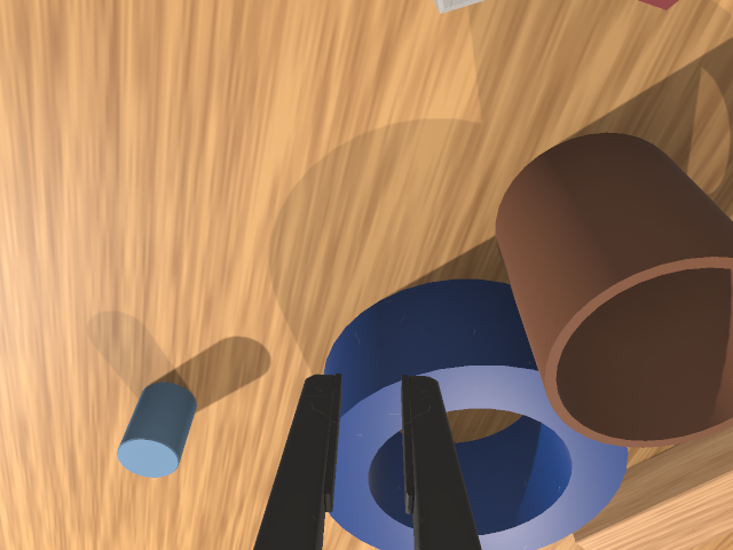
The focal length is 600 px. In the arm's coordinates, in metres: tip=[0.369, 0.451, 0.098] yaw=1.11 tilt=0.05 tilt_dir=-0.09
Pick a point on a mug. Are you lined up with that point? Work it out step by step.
Mug: pixel (600, 248)
Spot straight below the gripper: (369, 127)
Gap right in the image ≈ 0.059 m
Gap up in the image ≈ -0.008 m
Image right, in the arm's axes = (cos(yaw), sin(yaw)) = (cos(1.11), sin(1.11)) = (0.445, 0.896)
Image up, in the arm's axes = (-sin(yaw), cos(yaw)) = (-0.896, 0.445)
Move = gap right · image right + gap up · image up = 0.059 · (0.445, 0.896) + (-0.008) · (-0.896, 0.445) = (0.033, 0.049) m
New position = tip + move = (0.369, 0.451) + (0.033, 0.049) = (0.402, 0.500) m
Length of the move = √(0.033² + 0.049²) = 0.059 m
Lined up (within 0.02 m)? 0.059 ≥ 0.02, so no
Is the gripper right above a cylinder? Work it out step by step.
Cylinder: pixel (157, 430)
Spot straight below the gripper: (369, 127)
Gap right in the image ≈ -0.085 m
Gap up in the image ≈ -0.117 m
Image right, in the arm's axes = (cos(yaw), sin(yaw)) = (cos(1.11), sin(1.11)) = (0.445, 0.896)
Image up, in the arm's axes = (-sin(yaw), cos(yaw)) = (-0.896, 0.445)
Move = gap right · image right + gap up · image up = -0.085 · (0.445, 0.896) + (-0.117) · (-0.896, 0.445) = (0.067, -0.128) m
New position = tip + move = (0.369, 0.451) + (0.067, -0.128) = (0.436, 0.323) m
Length of the move = √(0.067² + (-0.128)²) = 0.144 m
Lined up (within 0.02 m)? 0.144 ≥ 0.02, so no
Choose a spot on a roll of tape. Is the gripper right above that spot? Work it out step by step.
Roll of tape: pixel (471, 372)
Spot straight below the gripper: (369, 127)
Gap right in the image ≈ 0.033 m
Gap up in the image ≈ -0.064 m
Image right, in the arm's axes = (cos(yaw), sin(yaw)) = (cos(1.11), sin(1.11)) = (0.445, 0.896)
Image up, in the arm's axes = (-sin(yaw), cos(yaw)) = (-0.896, 0.445)
Move = gap right · image right + gap up · image up = 0.033 · (0.445, 0.896) + (-0.064) · (-0.896, 0.445) = (0.072, 0.001) m
New position = tip + move = (0.369, 0.451) + (0.072, 0.001) = (0.441, 0.452) m
Length of the move = √(0.072² + 0.001²) = 0.072 m
Lined up (within 0.02 m)? 0.072 ≥ 0.02, so no
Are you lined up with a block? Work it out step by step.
Block: pixel (669, 500)
Spot straight below the gripper: (369, 127)
Gap right in the image ≈ 0.137 m
Gap up in the image ≈ -0.166 m
Image right, in the arm's axes = (cos(yaw), sin(yaw)) = (cos(1.11), sin(1.11)) = (0.445, 0.896)
Image up, in the arm's axes = (-sin(yaw), cos(yaw)) = (-0.896, 0.445)
Move = gap right · image right + gap up · image up = 0.137 · (0.445, 0.896) + (-0.166) · (-0.896, 0.445) = (0.210, 0.049) m
New position = tip + move = (0.369, 0.451) + (0.210, 0.049) = (0.579, 0.500) m
Length of the move = √(0.210² + 0.049²) = 0.216 m
Lined up (within 0.02 m)? 0.216 ≥ 0.02, so no
